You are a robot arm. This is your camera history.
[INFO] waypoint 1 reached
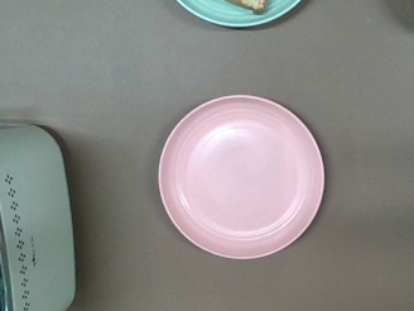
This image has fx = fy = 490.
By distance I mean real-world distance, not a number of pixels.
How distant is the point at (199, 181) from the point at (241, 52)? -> 16 cm
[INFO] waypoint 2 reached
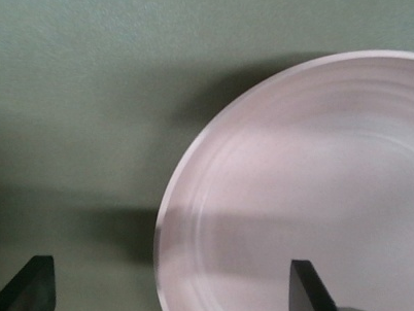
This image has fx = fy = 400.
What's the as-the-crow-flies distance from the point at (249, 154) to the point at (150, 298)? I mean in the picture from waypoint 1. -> 23 cm
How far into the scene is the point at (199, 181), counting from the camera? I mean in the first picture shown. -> 61 cm
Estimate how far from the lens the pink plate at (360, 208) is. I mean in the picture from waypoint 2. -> 21 cm
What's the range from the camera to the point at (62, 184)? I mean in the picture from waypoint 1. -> 61 cm
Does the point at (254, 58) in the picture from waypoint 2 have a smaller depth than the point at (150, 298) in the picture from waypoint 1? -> yes
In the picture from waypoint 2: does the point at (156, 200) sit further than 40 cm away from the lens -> no
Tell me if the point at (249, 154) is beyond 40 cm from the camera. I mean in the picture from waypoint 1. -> yes
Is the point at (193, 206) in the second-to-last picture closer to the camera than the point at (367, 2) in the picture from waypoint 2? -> no
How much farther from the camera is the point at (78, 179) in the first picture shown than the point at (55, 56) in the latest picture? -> 44 cm
